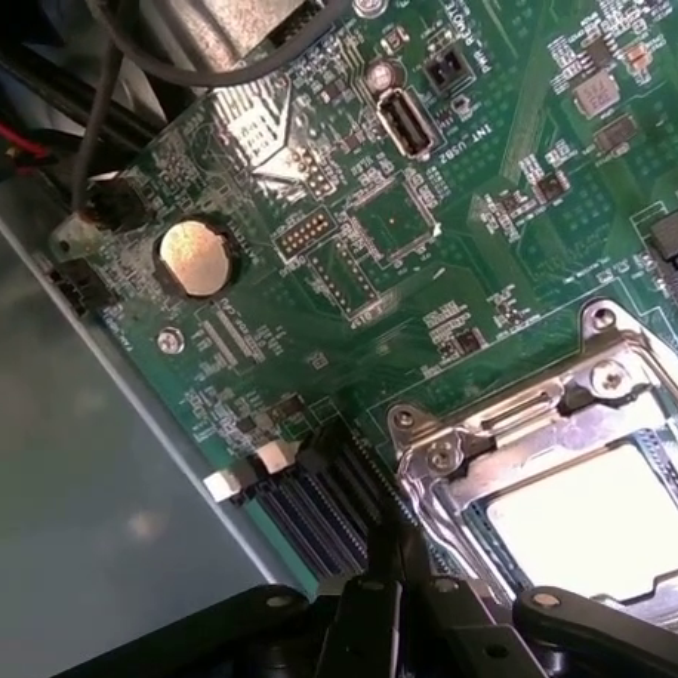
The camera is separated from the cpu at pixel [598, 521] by 0.147 m.
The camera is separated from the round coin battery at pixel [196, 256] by 0.151 m.
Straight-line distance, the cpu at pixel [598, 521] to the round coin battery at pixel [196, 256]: 0.124 m.
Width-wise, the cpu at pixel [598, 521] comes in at 0.043 m.
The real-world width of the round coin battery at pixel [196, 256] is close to 0.020 m.
